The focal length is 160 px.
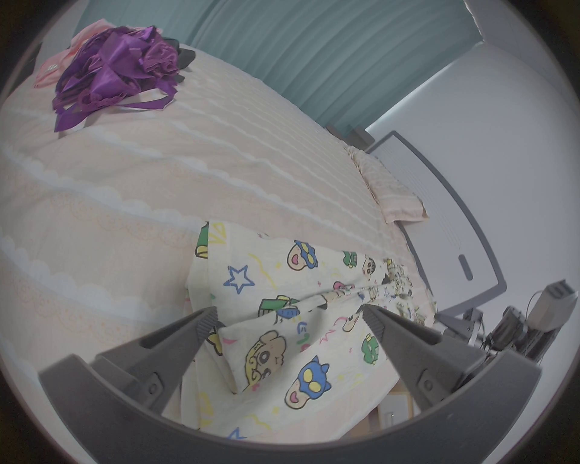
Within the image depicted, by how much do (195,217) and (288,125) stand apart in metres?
0.502

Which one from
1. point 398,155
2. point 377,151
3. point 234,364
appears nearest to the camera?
point 234,364

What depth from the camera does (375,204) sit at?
2.254 ft

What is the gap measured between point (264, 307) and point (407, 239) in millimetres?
1082

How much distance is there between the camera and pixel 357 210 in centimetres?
45.1

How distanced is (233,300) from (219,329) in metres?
0.025

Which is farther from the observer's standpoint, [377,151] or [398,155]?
[377,151]

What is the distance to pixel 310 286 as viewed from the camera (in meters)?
0.169

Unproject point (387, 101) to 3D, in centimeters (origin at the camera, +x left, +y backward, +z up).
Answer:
(-98.2, -111.5, 131.4)

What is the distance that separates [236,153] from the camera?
0.214 metres

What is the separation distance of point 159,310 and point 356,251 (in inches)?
12.45

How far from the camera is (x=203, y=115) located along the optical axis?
21.1cm

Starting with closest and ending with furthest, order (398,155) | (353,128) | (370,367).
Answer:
(370,367), (398,155), (353,128)

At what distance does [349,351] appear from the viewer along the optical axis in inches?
5.94

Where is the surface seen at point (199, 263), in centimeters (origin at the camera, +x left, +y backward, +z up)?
(6.6, -10.5, -2.3)

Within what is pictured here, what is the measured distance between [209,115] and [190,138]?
10.2 centimetres

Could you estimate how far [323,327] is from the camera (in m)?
0.115

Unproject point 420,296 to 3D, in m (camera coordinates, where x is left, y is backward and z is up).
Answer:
(-0.584, -0.542, -0.290)

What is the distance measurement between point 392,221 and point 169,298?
2.982 ft

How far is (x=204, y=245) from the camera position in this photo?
112 millimetres

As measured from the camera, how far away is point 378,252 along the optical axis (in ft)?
1.290

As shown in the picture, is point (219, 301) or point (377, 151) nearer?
point (219, 301)

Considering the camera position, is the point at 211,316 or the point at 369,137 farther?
the point at 369,137
